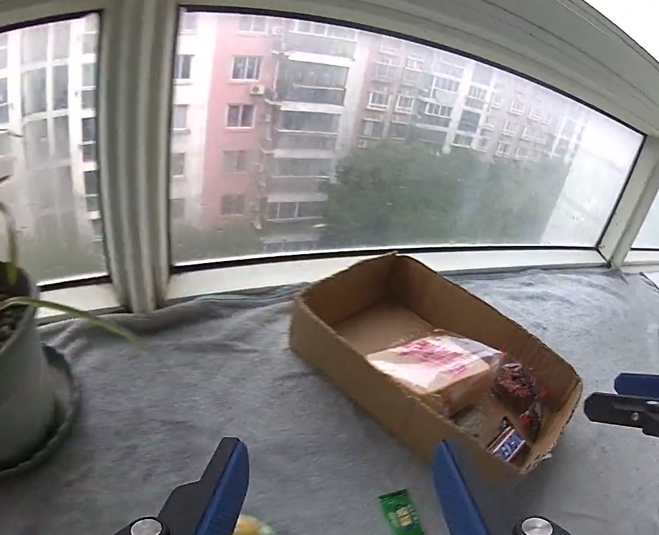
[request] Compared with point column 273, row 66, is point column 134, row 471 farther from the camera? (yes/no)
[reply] no
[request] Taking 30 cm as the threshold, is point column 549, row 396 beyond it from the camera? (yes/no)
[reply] yes
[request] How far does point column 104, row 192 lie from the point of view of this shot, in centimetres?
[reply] 35.4 cm
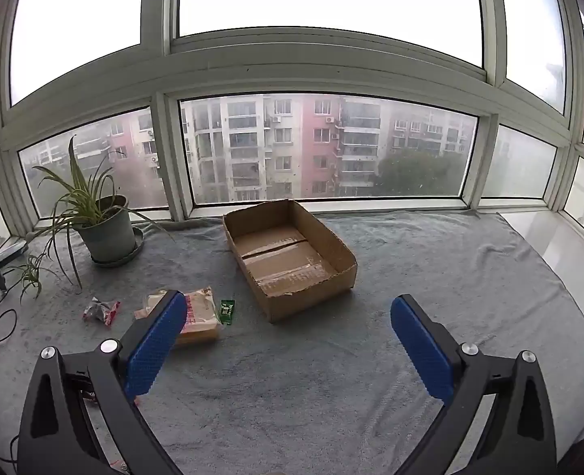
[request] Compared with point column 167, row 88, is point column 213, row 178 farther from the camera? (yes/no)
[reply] yes
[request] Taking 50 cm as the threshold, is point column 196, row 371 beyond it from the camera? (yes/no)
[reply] no
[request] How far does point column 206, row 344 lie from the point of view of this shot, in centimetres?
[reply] 33.4 cm
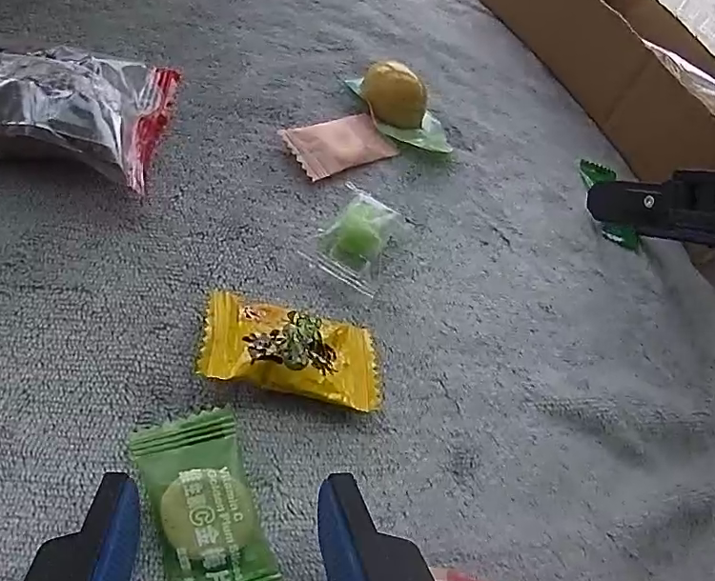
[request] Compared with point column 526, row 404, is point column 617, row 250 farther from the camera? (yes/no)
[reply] yes
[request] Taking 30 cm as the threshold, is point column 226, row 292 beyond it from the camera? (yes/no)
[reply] no
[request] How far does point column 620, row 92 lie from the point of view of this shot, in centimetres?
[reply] 29.9 cm
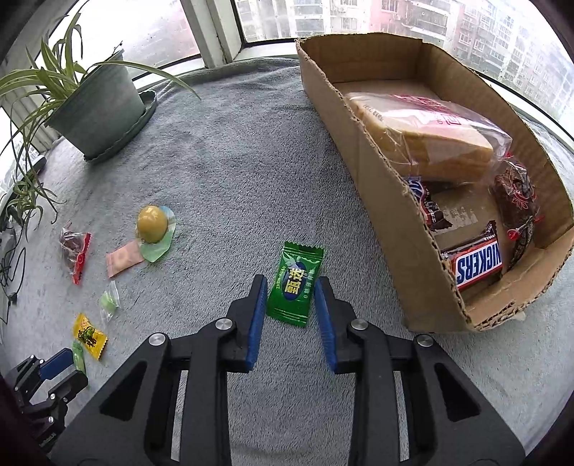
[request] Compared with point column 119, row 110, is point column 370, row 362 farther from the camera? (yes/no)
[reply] no
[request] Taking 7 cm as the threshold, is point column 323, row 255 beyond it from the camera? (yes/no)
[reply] yes
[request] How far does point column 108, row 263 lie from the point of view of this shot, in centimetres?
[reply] 14.8 cm
